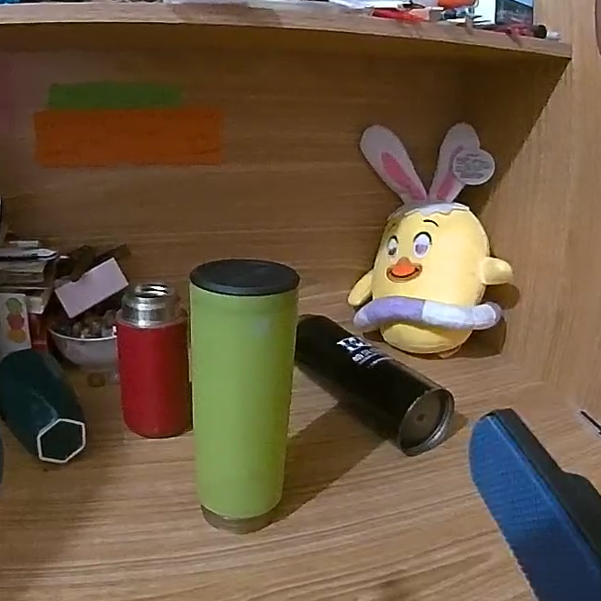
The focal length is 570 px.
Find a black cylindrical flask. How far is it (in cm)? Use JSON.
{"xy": [372, 383], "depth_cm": 46.8}
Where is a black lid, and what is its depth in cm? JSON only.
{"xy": [244, 278], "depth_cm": 32.1}
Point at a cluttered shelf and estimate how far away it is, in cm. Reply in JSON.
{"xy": [165, 25], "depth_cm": 40.1}
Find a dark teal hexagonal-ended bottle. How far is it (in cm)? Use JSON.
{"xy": [38, 406], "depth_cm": 41.2}
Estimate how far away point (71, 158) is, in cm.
60.1
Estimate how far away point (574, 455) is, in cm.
41.5
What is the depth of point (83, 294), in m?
0.562
